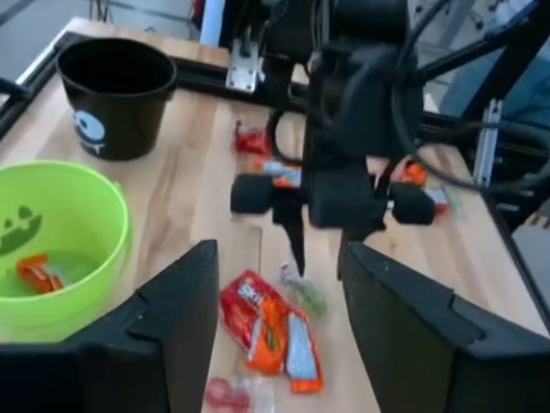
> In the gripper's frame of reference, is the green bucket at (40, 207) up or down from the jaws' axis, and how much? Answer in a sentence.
The up/down offset of the green bucket at (40, 207) from the tool axis, in the gripper frame, is 104 mm down.
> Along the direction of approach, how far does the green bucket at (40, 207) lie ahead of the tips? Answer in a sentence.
Projected onto the approach axis, the distance from the fingertips to the green bucket at (40, 207) comes to 281 mm.
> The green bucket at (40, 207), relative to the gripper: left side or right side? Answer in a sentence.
To line up with the green bucket at (40, 207), the gripper must shift left.
